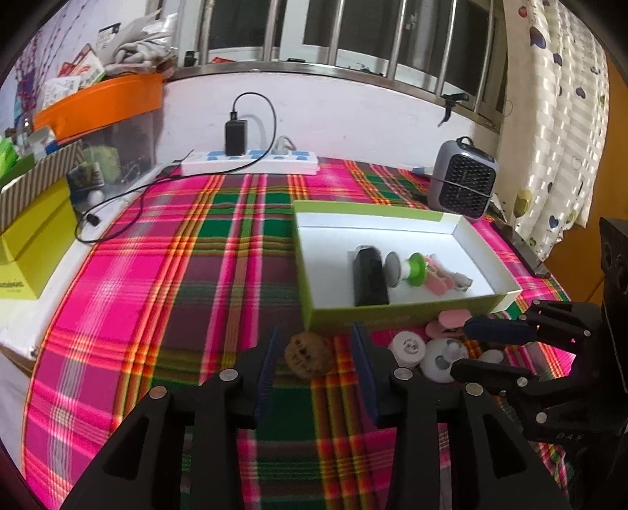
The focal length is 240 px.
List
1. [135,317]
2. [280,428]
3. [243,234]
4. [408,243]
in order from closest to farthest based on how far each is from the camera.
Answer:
[280,428]
[135,317]
[243,234]
[408,243]

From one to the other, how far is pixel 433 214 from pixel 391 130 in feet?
1.06

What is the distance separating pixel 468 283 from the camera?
0.22m

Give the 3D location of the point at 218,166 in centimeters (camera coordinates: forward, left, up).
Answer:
(38.2, 17.0, 17.9)

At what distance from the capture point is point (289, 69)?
37.7 centimetres

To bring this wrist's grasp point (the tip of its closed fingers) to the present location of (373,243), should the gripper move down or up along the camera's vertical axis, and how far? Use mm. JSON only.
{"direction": "up", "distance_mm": 61}

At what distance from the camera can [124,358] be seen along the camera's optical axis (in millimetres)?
132

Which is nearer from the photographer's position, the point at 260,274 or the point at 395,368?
the point at 395,368

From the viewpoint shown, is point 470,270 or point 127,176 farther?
point 127,176

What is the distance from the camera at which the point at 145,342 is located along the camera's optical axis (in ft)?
0.48

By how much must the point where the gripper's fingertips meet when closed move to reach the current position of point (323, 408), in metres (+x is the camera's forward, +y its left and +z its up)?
(0.005, -0.006, -0.057)

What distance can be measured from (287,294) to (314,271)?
0.04 metres

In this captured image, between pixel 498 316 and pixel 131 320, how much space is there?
1.198ft

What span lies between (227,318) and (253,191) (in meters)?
0.23

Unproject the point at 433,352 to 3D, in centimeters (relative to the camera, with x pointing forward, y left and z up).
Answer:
(15.6, -8.9, -6.4)

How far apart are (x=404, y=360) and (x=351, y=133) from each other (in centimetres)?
50.3

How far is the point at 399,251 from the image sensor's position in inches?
10.64

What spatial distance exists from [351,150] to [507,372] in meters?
0.54

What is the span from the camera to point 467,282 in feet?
0.73

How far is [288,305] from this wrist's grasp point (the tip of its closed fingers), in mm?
69

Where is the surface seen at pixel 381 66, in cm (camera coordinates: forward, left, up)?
(42.6, -16.6, 49.2)

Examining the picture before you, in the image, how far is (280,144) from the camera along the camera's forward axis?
416 millimetres

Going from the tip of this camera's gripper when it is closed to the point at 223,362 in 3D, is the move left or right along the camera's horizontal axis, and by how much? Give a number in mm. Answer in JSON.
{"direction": "left", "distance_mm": 63}

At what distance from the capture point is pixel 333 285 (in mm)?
217

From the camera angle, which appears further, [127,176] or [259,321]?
[127,176]

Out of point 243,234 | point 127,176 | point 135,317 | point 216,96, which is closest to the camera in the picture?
point 135,317

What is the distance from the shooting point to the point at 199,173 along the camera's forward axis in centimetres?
38.2
